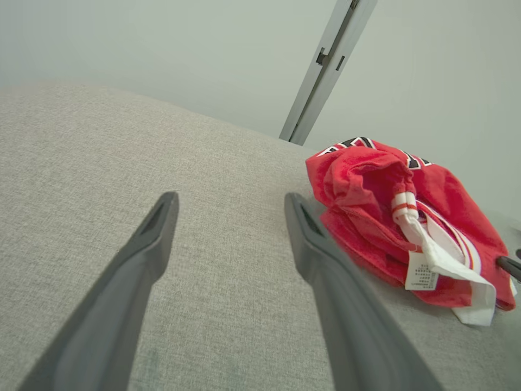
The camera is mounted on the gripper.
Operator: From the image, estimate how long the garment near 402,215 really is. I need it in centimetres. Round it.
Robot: 21
